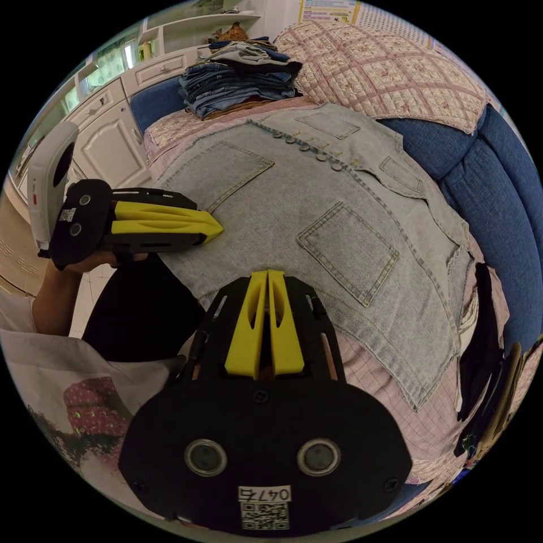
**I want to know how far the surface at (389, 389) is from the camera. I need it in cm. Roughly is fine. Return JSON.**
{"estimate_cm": 18}

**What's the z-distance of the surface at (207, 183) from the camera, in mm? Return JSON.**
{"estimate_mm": 288}

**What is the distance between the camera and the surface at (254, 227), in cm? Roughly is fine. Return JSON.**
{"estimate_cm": 25}

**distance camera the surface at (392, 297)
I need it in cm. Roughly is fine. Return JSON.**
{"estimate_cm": 22}

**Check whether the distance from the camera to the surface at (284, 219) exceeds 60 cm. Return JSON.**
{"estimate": false}

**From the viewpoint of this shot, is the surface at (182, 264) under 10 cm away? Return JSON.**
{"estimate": false}

